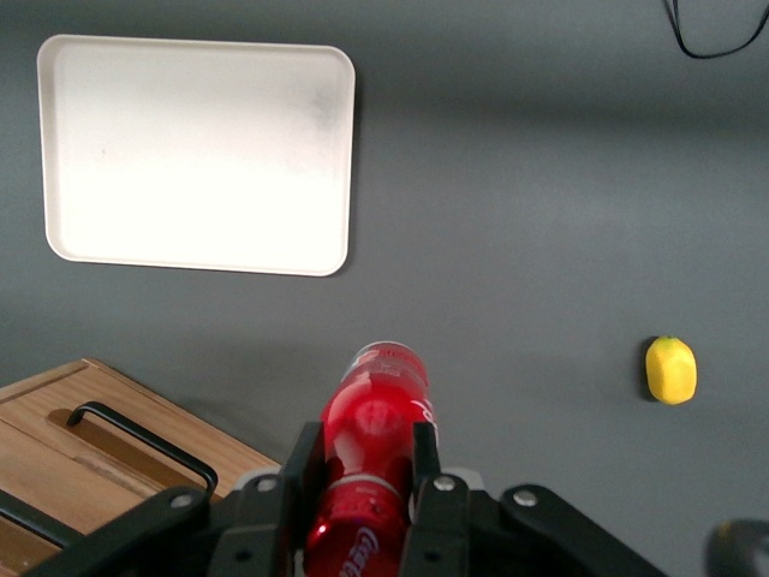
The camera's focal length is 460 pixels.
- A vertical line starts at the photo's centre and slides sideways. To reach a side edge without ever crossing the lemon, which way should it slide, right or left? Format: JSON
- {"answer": "left"}
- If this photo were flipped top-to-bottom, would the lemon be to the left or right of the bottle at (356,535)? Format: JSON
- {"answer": "right"}
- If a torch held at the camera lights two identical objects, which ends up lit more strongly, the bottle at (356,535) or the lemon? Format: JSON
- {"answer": "the bottle"}
